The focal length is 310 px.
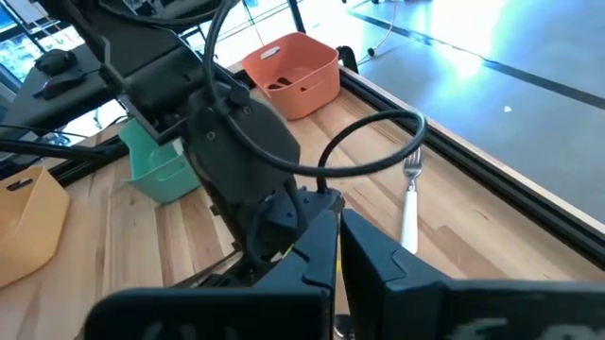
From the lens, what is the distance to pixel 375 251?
7.2cm

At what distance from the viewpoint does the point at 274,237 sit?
0.257 m

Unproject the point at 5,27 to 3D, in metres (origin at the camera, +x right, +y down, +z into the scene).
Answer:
(-2.606, -1.219, 2.621)

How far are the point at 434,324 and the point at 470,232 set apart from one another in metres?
0.337

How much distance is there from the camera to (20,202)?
1.916 feet

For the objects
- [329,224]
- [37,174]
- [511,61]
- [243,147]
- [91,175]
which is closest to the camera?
[329,224]

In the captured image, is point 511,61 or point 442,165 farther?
point 511,61

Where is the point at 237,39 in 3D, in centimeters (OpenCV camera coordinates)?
(-74.1, -136.9, 319.9)

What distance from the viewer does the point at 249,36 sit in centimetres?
315.9

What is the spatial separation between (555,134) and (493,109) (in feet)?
1.028

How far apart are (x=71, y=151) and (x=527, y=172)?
1.600 m

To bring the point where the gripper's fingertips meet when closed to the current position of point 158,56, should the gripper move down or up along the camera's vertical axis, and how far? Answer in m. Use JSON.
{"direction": "up", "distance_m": 0.104}

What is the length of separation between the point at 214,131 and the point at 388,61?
7.494 feet

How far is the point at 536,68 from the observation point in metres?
1.738

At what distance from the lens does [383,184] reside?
0.414 m

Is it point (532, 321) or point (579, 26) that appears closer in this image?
point (532, 321)

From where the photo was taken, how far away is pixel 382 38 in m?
2.511

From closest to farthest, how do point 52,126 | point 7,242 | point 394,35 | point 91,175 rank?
point 7,242 → point 91,175 → point 52,126 → point 394,35

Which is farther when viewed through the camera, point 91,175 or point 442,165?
point 91,175

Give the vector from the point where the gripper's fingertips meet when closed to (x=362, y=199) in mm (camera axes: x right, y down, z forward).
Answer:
(61, 21, 297)

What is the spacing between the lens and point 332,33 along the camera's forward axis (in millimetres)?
2841

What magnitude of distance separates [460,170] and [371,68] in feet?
6.613

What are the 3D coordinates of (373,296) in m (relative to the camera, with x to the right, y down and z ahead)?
(0.014, 0.027, 0.065)

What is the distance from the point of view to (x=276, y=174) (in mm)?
197

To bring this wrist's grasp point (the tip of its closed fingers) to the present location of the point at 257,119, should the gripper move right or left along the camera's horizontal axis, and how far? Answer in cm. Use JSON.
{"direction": "left", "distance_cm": 4.3}

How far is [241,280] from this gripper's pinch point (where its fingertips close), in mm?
165

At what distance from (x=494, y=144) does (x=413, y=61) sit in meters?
0.945
